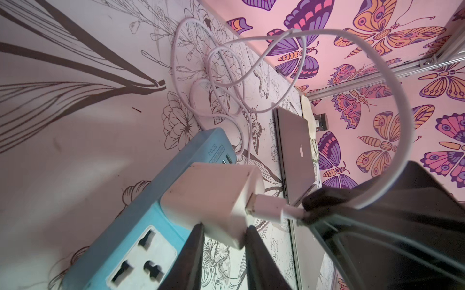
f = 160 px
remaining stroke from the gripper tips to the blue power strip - 7.6 cm.
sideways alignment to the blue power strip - 1.5 cm to the left.
